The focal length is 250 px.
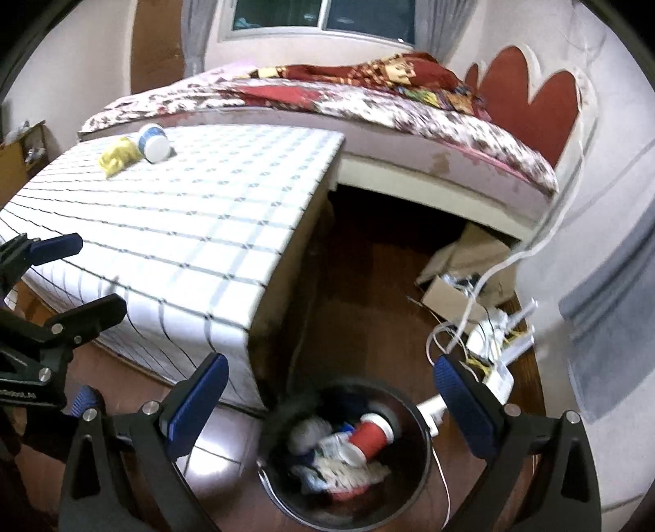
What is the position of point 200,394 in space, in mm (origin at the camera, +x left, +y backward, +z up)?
(48, -78, -42)

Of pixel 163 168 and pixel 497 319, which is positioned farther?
pixel 497 319

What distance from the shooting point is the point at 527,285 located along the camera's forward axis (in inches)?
28.23

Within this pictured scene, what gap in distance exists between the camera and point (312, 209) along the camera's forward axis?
292mm

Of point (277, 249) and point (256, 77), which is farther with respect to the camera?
point (256, 77)

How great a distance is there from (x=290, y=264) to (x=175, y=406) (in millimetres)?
169

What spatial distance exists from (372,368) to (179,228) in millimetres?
552

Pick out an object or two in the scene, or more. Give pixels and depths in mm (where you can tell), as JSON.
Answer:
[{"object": "dark round bin", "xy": [414, 413], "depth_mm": 321}, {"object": "router", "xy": [498, 344], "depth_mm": 667}, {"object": "wad", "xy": [118, 158]}, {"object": "bed", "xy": [369, 98], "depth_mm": 551}, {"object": "red cup", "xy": [371, 438], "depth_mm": 350}]

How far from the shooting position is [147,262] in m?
0.189

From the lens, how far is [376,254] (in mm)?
912

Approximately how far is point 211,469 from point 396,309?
26.59 inches

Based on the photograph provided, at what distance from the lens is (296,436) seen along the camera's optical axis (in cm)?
39.6

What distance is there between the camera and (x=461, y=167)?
0.581m

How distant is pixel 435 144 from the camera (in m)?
0.549

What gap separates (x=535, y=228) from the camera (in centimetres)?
65.3

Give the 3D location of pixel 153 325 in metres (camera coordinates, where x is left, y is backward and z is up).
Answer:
(0.150, -0.174, -0.037)

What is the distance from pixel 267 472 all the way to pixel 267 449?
0.036 m
